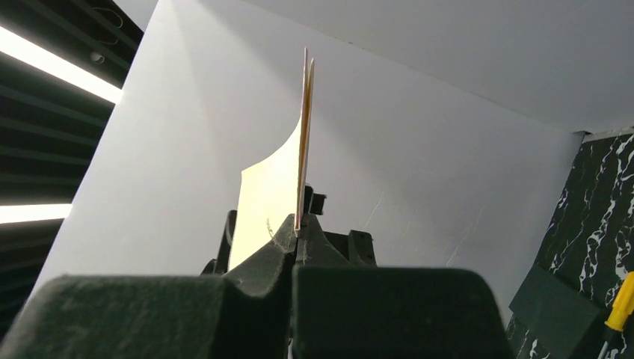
Operator: How far apart are pixel (588, 275) and pixel (60, 102) in real space, point to point (centimeters)?
Robot: Approximately 250.1cm.
Operator: Find out if pixel (375, 23) is farther than 25cm from the camera
Robot: Yes.
Operator: Give me the direct distance from pixel (410, 177) to pixel (537, 280). Use centimeters.
Robot: Approximately 29.4cm.
Operator: Who is nearer to the camera, pixel (537, 280) or pixel (539, 168)?
Robot: Pixel (537, 280).
Operator: Does pixel (410, 177) sit beyond the 40cm mark from the camera?
Robot: Yes.
Operator: Please give distance of pixel (539, 168) from pixel (375, 23). Use centimeters.
Robot: Approximately 46.1cm.
Operator: Identify whichever of pixel (60, 102) and pixel (588, 275) lies farther from the camera.
Robot: Pixel (60, 102).
Operator: What's the camera's distance to pixel (131, 184) (centimeters)?
Robot: Approximately 70.6cm.
